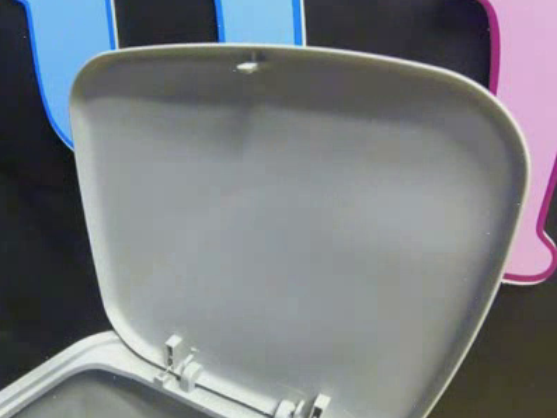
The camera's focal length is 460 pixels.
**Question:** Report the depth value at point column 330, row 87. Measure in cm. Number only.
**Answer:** 15.2

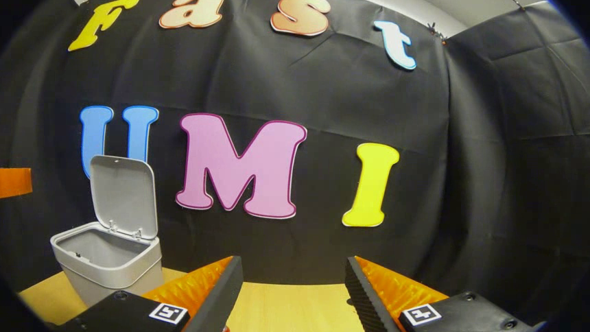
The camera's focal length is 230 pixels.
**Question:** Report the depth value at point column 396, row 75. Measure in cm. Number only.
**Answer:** 71.3

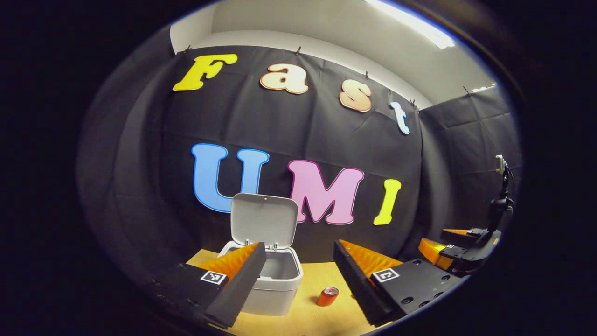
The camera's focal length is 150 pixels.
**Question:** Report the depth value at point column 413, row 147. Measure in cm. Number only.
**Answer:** 75.0

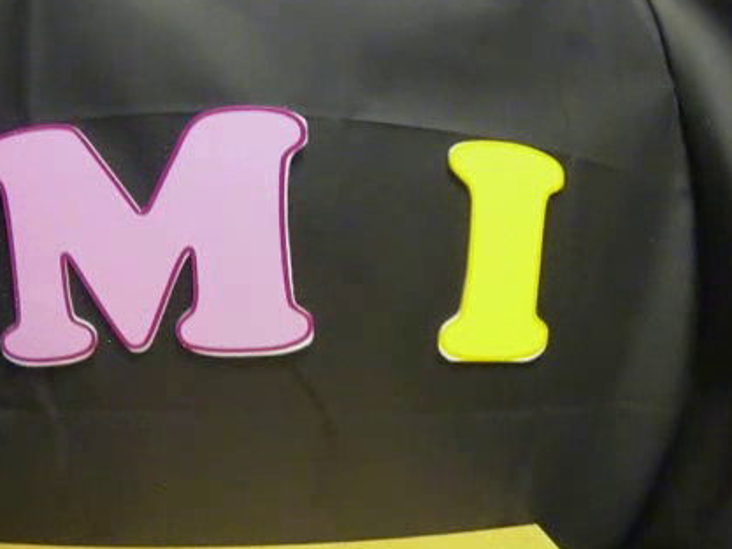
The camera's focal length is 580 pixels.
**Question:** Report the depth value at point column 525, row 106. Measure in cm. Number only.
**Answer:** 69.6

